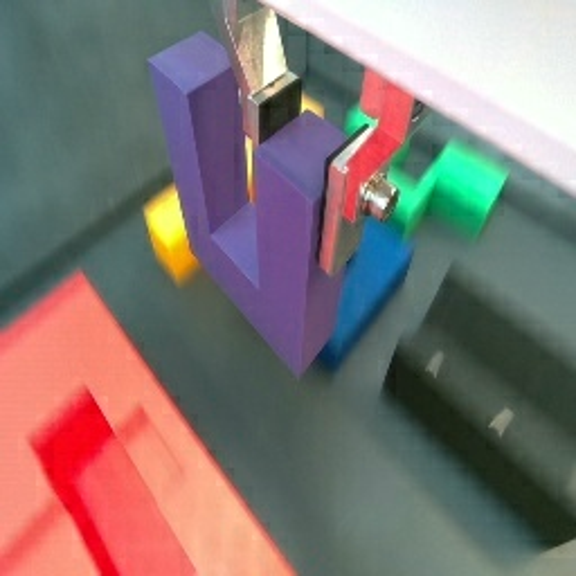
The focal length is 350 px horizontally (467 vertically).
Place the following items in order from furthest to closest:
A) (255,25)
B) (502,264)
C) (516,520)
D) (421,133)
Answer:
(421,133), (502,264), (516,520), (255,25)

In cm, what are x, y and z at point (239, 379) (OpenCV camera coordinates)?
(-3.2, 5.0, 26.8)

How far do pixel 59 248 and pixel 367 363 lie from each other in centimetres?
28.4

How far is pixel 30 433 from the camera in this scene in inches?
7.54

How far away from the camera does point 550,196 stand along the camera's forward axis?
1.130 ft

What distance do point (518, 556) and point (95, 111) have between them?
426 millimetres

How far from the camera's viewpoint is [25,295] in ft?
1.008

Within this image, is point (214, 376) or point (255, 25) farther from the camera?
point (214, 376)

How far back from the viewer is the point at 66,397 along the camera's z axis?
20.2 centimetres

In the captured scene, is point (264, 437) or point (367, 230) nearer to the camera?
point (264, 437)

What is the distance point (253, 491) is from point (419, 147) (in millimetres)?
339

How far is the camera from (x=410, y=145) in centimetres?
41.1

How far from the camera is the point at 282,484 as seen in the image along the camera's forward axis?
0.230 metres

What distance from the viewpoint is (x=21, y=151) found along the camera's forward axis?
304mm

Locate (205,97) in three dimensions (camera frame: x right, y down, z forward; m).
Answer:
(-0.037, -0.072, 0.175)

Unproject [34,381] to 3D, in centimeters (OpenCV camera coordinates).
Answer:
(-14.6, 4.0, 20.6)

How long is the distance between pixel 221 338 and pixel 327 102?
295mm

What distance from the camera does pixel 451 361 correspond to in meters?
0.266

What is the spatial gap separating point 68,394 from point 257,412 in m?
0.120

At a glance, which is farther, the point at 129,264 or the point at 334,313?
the point at 129,264

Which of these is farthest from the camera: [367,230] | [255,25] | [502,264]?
[502,264]

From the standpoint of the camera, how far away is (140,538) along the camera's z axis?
0.682 ft

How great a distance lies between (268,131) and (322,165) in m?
0.026
